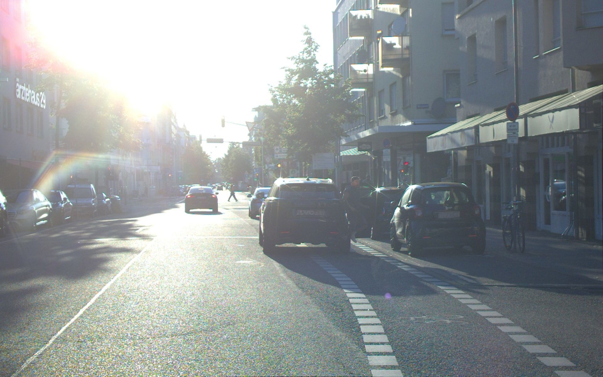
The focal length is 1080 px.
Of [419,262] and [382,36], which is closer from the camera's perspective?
[419,262]

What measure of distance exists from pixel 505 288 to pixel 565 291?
44.3 inches

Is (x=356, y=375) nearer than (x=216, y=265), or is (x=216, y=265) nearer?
(x=356, y=375)

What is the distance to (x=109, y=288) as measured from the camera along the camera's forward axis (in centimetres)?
1580

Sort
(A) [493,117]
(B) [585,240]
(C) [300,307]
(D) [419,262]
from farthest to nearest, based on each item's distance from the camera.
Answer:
(A) [493,117] > (B) [585,240] > (D) [419,262] > (C) [300,307]

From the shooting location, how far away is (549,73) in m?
29.2

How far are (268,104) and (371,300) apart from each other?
58.7 m

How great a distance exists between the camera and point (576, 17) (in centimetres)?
2410

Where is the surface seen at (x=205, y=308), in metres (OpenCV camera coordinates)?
(-1.17, 1.52, 13.32)

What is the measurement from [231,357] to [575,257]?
1347 cm

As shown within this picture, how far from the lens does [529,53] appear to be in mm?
31230

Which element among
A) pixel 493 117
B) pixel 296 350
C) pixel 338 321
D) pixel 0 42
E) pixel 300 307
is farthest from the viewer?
pixel 0 42

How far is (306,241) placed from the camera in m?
23.4

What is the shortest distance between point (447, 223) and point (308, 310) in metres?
10.1

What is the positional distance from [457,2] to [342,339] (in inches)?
1565

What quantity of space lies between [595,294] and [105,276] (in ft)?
25.7

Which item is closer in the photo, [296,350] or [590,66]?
[296,350]

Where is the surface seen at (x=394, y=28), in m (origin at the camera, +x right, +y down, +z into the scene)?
(5.01, -8.13, 56.55)

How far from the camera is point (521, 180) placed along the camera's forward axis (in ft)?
103

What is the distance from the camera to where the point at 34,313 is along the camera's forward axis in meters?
12.9

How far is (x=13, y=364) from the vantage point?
30.2 feet

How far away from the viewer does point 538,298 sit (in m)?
14.9

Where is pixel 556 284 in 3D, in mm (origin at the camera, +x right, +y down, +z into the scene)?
(4008, 1550, 16774)
